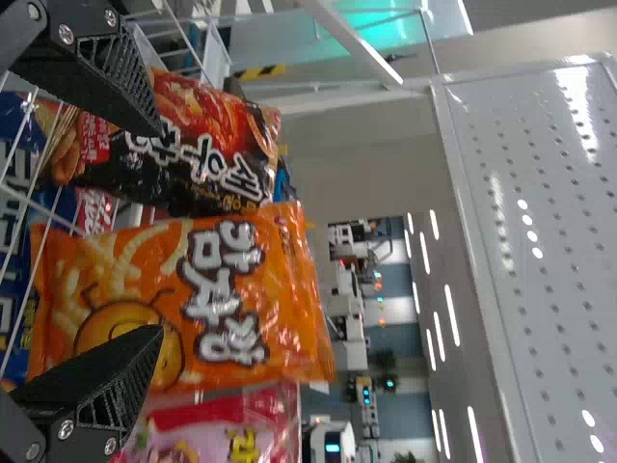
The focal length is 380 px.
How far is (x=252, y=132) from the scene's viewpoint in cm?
40.1

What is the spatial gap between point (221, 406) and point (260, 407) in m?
0.03

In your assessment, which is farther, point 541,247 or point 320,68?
point 320,68

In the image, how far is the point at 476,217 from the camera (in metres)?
0.34

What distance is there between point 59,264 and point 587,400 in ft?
1.32

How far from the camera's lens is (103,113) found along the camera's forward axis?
13.0 cm

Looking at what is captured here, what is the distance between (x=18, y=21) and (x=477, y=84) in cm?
42.0

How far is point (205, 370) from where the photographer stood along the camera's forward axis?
29.5 centimetres

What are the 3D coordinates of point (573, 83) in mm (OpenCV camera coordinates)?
(267, -150, 387)

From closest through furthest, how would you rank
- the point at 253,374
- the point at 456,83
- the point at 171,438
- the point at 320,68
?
the point at 171,438 → the point at 253,374 → the point at 456,83 → the point at 320,68

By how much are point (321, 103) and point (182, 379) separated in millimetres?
319

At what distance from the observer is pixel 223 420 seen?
0.908ft

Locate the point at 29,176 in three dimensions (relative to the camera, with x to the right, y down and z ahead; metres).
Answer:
(-0.252, -0.047, 0.334)

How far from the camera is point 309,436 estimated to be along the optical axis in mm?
3950

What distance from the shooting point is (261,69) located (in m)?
2.24

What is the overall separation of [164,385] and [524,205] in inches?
13.35

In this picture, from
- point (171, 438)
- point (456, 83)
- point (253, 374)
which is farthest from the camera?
point (456, 83)

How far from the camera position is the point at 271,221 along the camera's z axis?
35.7cm

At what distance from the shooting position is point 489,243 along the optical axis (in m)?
0.33

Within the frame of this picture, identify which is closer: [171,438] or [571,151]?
[171,438]

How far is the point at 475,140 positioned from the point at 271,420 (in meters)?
0.32

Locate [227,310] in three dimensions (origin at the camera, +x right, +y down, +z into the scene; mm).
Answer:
(-68, 65, 303)
